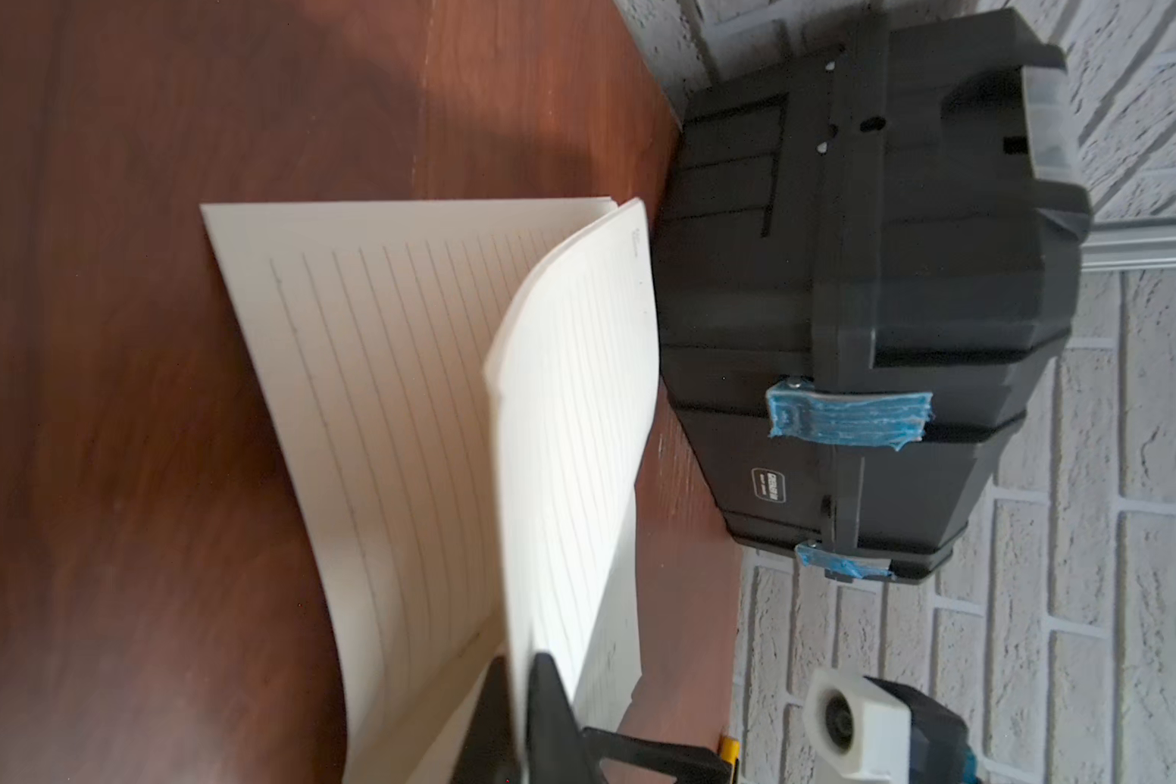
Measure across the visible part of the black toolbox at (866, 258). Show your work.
Physical size ≈ 34.4 cm
Edge pixels: (803, 541), (919, 27)
Size in the image = √((919 − 803)² + (541 − 27)²) = 527 px
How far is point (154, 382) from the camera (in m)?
0.095
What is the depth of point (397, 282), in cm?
13.7
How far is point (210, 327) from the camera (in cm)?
10.3
